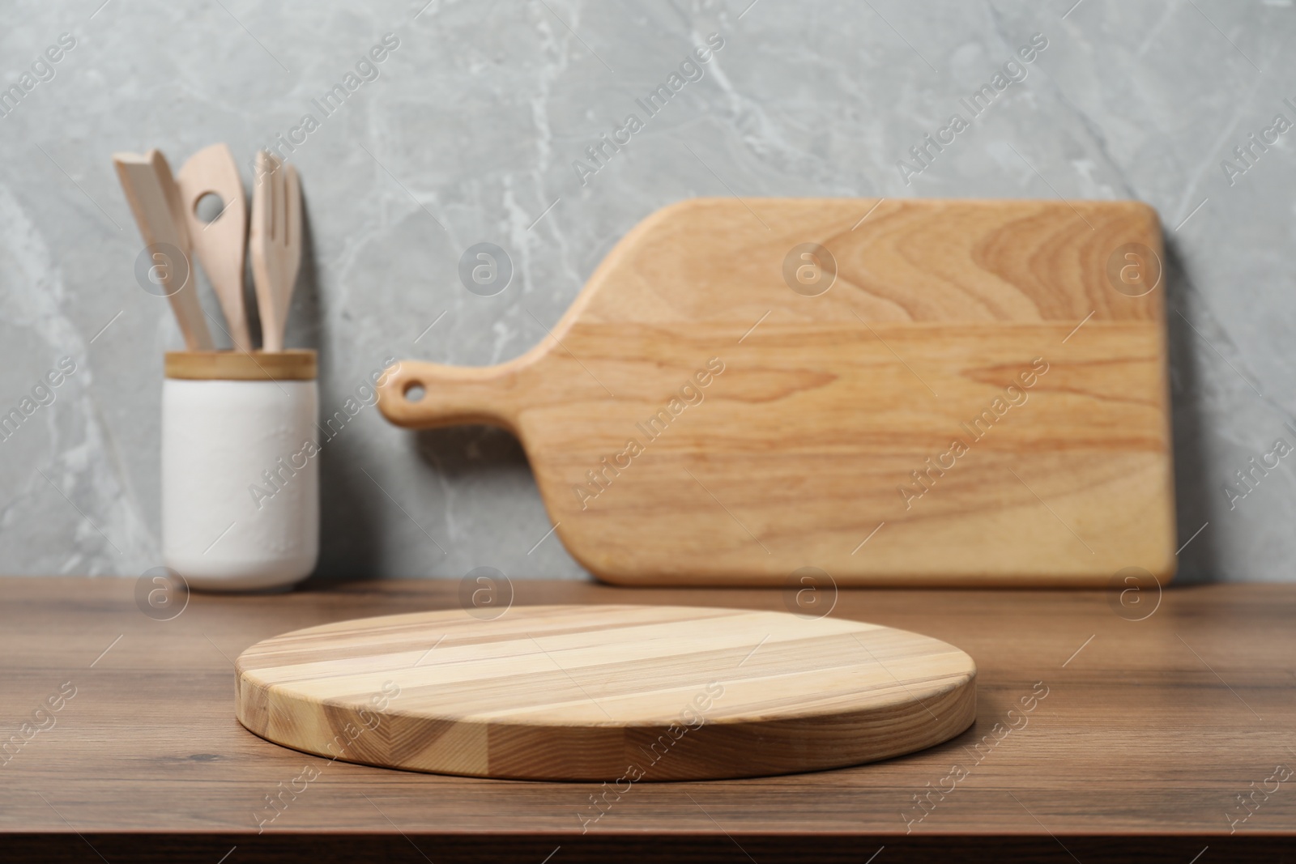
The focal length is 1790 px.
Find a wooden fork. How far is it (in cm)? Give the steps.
Location: (274, 244)
Edge pixels: (274, 350), (276, 158)
Size in pixels = sqrt((276 - 274)^2 + (350 - 158)^2) = 192 px
Physical size: about 11.5 cm
Depth = focal length * physical size / size in pixels = 1790 * 11.5 / 192 = 107.2 cm
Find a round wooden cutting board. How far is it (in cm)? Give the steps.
Location: (604, 693)
Edge pixels: (241, 693), (972, 693)
Size in pixels = 972 - 241 = 731 px
Physical size: about 30.5 cm
Depth = focal length * physical size / size in pixels = 1790 * 30.5 / 731 = 74.7 cm
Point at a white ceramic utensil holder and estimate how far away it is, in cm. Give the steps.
Location: (240, 468)
Edge pixels: (237, 351), (240, 589)
Size in pixels = sqrt((240 - 237)^2 + (589 - 351)^2) = 238 px
Physical size: about 13.9 cm
Depth = focal length * physical size / size in pixels = 1790 * 13.9 / 238 = 104.5 cm
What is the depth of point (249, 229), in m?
1.097
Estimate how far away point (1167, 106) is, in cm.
112.0
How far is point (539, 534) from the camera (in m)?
1.118
